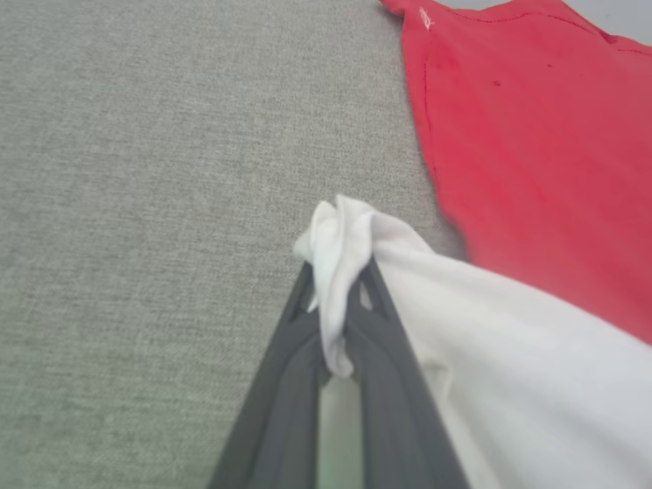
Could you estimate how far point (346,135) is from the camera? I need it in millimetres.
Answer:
185 mm
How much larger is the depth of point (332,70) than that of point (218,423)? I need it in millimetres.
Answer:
102 mm
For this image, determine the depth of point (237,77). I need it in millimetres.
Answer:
204 mm
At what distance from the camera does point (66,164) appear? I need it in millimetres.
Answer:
159 mm
